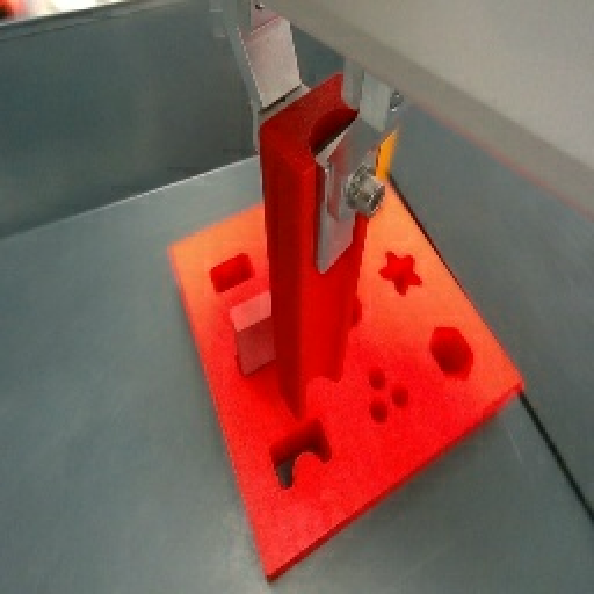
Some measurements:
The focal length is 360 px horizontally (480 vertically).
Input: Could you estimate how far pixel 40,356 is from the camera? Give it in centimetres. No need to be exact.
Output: ~34 cm
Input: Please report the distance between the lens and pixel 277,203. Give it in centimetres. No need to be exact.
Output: ~15 cm
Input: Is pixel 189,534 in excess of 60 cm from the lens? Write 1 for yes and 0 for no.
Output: 0
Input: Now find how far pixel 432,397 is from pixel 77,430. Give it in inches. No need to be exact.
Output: ~12 in
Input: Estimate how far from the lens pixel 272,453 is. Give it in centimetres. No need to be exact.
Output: ~27 cm
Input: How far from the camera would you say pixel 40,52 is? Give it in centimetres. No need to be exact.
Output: ~34 cm
